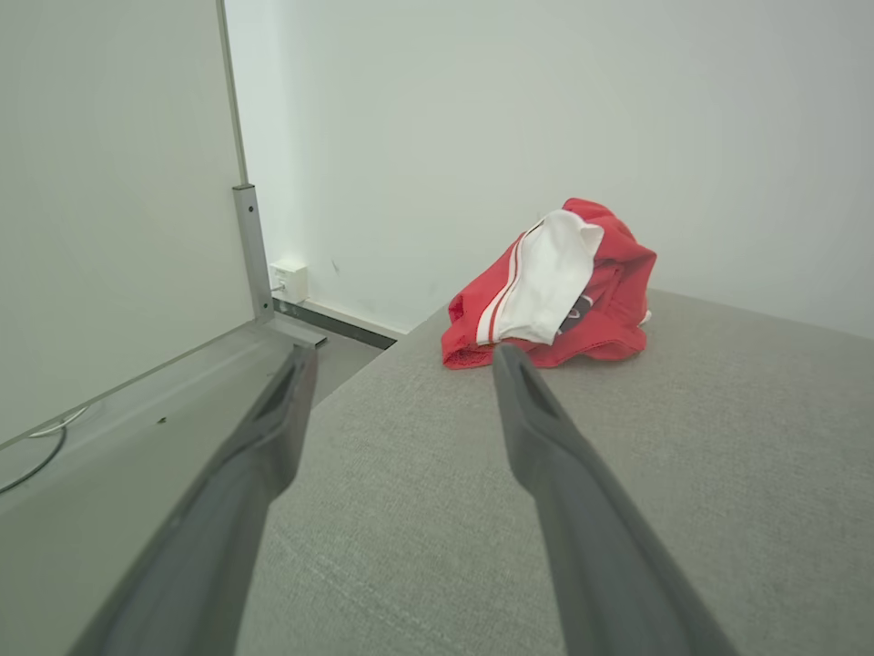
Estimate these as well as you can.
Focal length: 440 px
What's the z-distance of the garment at (x=557, y=302) from the camera, in inches? Tell me briefly. About 12.7 inches from the camera.
Ignore everything else; how wide is the garment at (x=557, y=302), in inches? Tell me briefly. 6.1 inches
